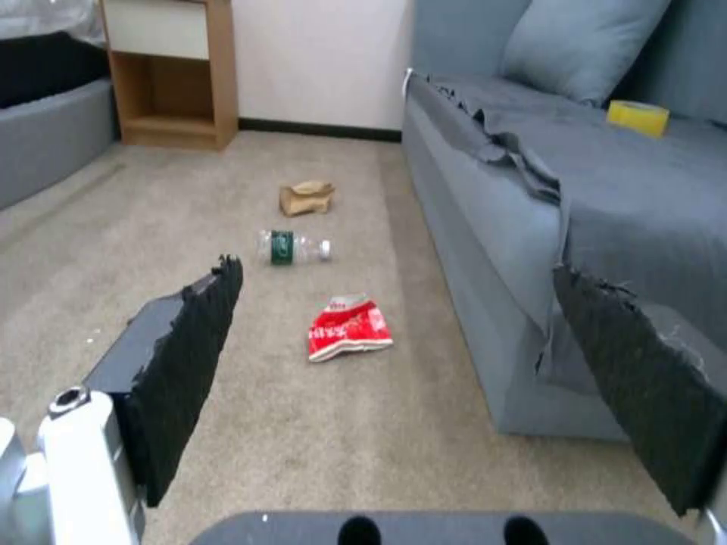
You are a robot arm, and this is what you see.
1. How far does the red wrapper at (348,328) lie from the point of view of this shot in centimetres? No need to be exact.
73
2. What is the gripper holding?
The gripper is open and isn't holding anything.
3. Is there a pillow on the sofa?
Yes, a pillow is resting on the sofa.
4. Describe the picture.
An open gripper faces a carpeted room with a plastic bottle, a red wrapper and a crumpled brown item on the floor, beside a grey-blue sofa and with a wooden cabinet at the back.
